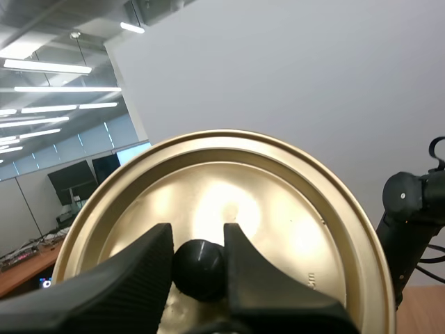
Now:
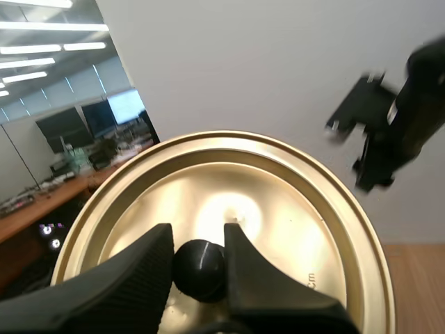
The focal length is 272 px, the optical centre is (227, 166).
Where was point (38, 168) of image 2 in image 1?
[45, 219]
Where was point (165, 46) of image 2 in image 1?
[178, 109]
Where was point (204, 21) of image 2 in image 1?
[212, 90]
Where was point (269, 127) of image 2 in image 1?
hidden
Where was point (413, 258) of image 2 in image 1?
[414, 301]
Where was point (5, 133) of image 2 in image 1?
[16, 186]
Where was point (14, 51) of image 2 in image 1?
[34, 111]
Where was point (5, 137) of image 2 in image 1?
[15, 189]
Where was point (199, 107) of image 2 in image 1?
hidden
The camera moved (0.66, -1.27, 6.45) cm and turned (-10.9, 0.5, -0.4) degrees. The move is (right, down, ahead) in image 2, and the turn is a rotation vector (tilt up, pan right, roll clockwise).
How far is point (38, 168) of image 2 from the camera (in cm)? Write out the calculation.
Same point in image 1: (45, 219)
Lens distortion: small
Without the rotation = (45, 219) rotated by (10.9, -0.5, 0.4) degrees = (45, 165)
Shift in x = 45 - 38 = 7 px, too small to triangulate
Depth by eye ~ 269.2 cm
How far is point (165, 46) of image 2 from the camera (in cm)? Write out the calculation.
Same point in image 1: (178, 109)
Lens distortion: small
Without the rotation = (178, 109) rotated by (10.9, -0.5, 0.4) degrees = (173, 51)
Shift in x = 173 - 165 = 8 px, too small to triangulate
Depth by eye ~ 59.1 cm
